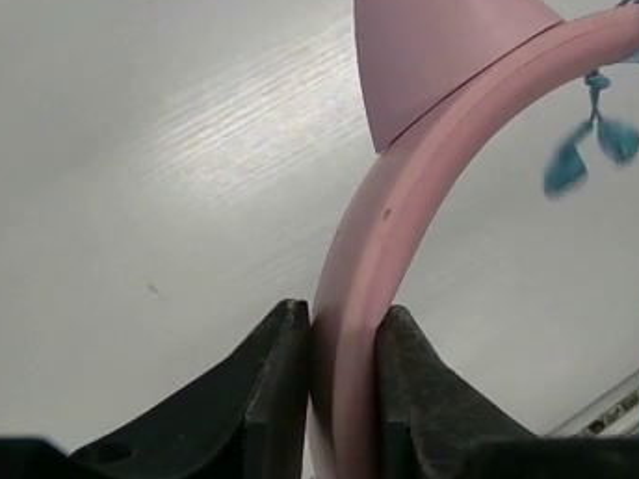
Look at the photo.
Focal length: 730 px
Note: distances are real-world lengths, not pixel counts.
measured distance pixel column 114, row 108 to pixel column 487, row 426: 376 mm
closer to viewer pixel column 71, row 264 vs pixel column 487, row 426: pixel column 487, row 426
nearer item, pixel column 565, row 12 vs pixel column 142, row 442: pixel column 142, row 442
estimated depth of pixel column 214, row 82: 428 mm
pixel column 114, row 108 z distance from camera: 419 mm
